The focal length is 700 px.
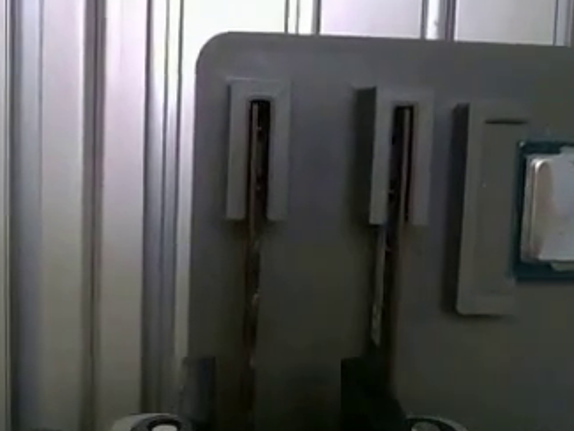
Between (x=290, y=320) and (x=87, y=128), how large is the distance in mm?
79

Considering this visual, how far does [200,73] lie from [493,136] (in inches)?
3.18

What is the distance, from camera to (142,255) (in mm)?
200

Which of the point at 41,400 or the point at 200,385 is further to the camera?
the point at 41,400

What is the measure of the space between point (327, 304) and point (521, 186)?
6.1 centimetres

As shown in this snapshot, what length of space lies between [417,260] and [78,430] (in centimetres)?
11.1

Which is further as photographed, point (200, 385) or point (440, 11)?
point (440, 11)

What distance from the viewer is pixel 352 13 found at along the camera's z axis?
0.20m

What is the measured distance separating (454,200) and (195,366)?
8.6 cm

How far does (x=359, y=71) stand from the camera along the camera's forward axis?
19.1 centimetres

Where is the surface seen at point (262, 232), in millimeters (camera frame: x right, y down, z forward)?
(-7, 5, 193)

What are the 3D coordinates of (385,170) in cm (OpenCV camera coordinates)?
(2.4, -1.1, 17.8)

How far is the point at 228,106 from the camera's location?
0.19 meters

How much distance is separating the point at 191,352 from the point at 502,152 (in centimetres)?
10.1

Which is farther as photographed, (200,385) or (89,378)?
(89,378)

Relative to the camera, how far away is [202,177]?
191 millimetres

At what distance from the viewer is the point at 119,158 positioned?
0.643 ft

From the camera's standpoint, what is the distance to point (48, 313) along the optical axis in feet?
0.65

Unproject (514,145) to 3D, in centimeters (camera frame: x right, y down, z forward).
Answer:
(6.0, -1.9, 19.1)

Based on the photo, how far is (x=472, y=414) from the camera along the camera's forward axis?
208mm

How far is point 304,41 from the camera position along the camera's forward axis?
0.19 m
